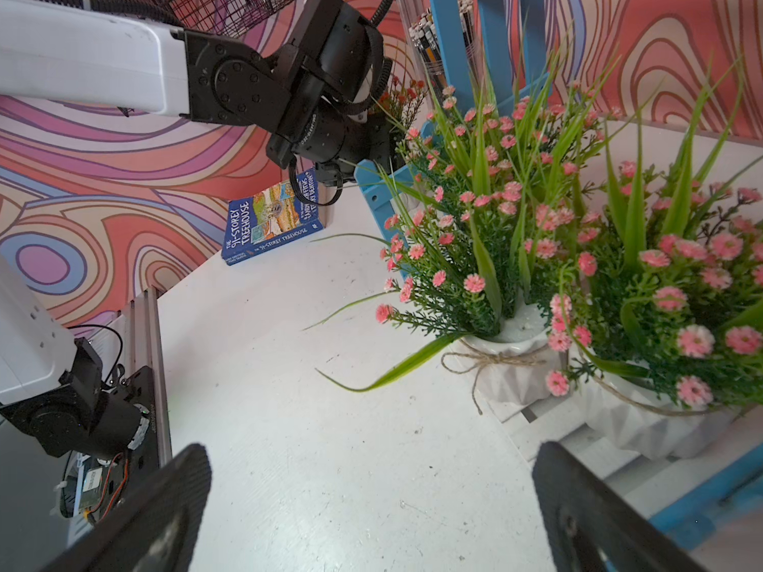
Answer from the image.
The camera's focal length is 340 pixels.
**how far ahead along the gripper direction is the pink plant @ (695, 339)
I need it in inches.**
1.7

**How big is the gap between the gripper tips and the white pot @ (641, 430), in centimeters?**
19.9

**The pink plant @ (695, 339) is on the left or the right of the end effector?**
right

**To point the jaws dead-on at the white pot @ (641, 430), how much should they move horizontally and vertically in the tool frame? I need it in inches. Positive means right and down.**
6.3, 3.4

